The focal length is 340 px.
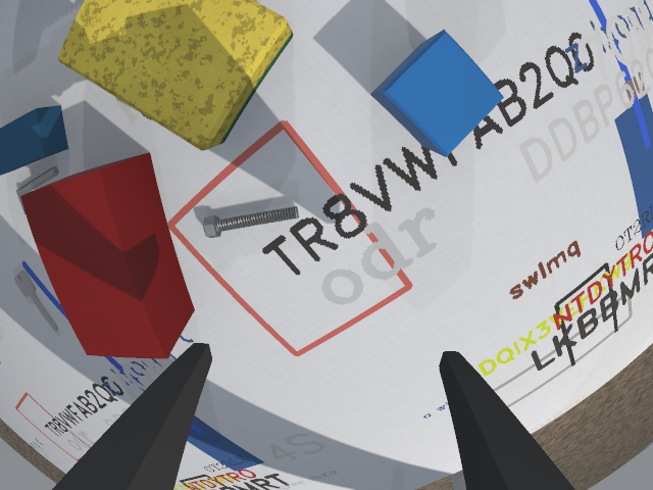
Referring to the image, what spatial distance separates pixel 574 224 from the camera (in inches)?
6.15

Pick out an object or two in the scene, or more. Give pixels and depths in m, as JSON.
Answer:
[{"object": "block", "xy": [438, 94], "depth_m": 0.104}, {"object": "hex key", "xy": [37, 183], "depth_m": 0.143}, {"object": "sponge", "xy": [179, 58], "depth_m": 0.106}, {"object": "bolt", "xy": [242, 221], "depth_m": 0.151}]

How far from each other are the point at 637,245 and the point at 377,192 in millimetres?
191

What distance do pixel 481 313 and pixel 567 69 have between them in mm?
144

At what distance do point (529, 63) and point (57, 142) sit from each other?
0.788 ft

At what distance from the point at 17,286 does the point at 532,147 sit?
346 millimetres

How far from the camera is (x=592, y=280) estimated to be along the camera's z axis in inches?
6.74

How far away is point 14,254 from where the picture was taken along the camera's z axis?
167 millimetres

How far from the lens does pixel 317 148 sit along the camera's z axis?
0.473 ft

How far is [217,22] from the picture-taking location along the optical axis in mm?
101

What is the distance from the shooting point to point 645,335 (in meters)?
0.195

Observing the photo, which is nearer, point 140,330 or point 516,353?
point 140,330

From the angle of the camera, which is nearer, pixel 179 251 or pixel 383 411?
pixel 179 251

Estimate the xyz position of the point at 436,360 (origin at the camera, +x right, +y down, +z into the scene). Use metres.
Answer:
(0.068, 0.072, 0.193)

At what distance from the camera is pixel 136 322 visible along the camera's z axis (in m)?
0.132

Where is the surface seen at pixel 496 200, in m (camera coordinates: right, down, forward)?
(0.085, -0.022, 0.152)

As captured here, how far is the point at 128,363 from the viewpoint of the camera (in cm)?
20.0

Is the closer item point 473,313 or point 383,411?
point 473,313
